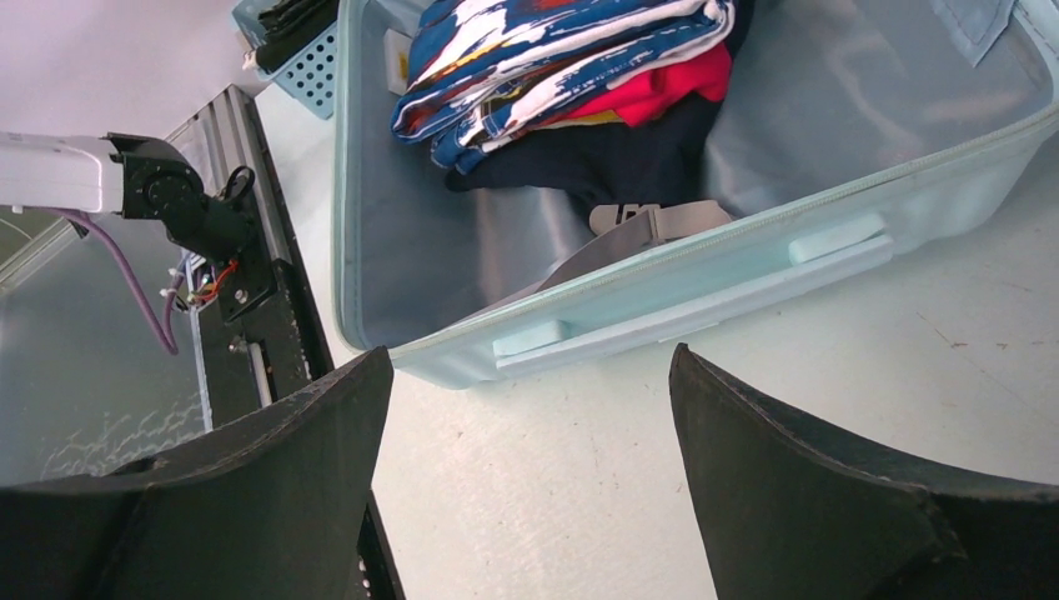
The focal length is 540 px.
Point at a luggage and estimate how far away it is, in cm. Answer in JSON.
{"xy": [877, 138], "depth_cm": 36.2}
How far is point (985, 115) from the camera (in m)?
0.302
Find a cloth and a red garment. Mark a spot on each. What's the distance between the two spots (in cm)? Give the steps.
Cloth: pixel (508, 59), depth ≈ 38.9 cm
Red garment: pixel (641, 99), depth ≈ 38.3 cm
Offset across the image ≈ 10.0 cm
Depth offset = 38.9 - 38.3 = 0.6 cm
Distance = sqrt(offset across the image^2 + depth offset^2) = sqrt(10.0^2 + 0.6^2) = 10.0 cm
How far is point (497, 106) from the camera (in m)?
0.415
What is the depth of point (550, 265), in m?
0.414
